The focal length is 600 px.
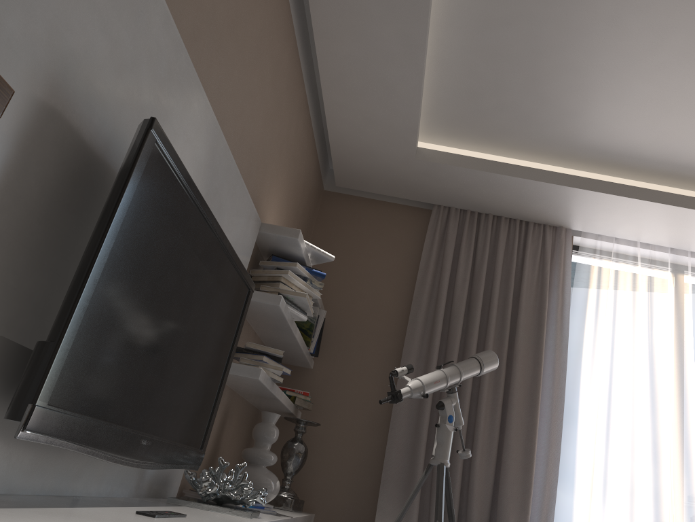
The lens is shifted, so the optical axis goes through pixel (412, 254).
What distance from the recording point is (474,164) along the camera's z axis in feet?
12.3

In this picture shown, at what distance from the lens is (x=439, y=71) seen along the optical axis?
10.6 feet

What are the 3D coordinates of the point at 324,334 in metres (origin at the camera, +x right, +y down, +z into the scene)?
(-0.59, 0.52, 3.93)

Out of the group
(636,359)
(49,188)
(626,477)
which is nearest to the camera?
(49,188)

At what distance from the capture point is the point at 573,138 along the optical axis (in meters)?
3.55

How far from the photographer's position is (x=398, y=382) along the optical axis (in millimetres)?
3741

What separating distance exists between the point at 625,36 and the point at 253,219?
6.24 feet

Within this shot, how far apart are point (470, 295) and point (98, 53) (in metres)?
3.00

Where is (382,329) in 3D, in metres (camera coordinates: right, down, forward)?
(-0.20, 0.49, 3.96)

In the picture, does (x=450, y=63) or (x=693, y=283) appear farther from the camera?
(x=693, y=283)

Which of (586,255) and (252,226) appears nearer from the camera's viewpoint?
(252,226)

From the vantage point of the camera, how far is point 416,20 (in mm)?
2679

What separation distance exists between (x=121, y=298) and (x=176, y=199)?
0.31 metres

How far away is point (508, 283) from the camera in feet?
13.1

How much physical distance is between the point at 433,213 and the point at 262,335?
1564mm

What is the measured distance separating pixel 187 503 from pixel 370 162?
2400 millimetres

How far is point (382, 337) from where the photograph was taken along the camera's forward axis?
12.9 feet

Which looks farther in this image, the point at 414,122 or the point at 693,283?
the point at 693,283

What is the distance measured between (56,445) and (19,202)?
1.57 ft

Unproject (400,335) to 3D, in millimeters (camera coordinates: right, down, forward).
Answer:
(-83, 531, 3954)

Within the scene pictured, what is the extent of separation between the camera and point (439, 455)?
116 inches

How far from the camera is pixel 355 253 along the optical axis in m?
4.16

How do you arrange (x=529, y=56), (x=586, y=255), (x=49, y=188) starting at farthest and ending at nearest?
(x=586, y=255) → (x=529, y=56) → (x=49, y=188)
